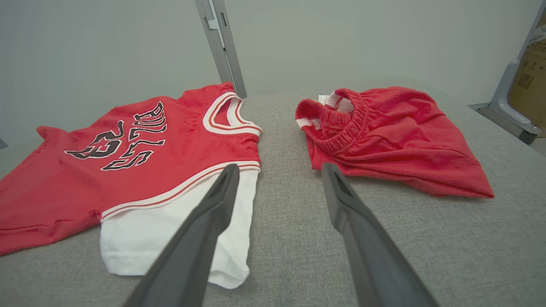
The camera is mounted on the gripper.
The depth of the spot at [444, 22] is 56 centimeters.
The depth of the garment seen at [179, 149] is 27 centimeters.
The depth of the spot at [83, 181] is 25 centimeters.
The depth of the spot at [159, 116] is 33 centimeters.
